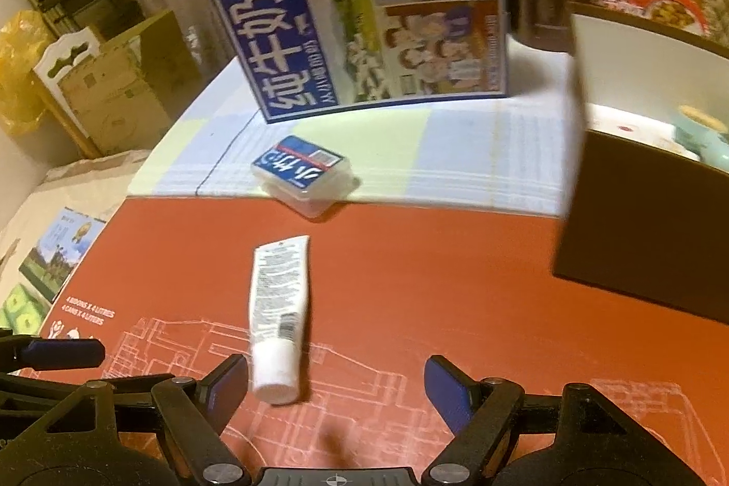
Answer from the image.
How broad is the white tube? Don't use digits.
four centimetres
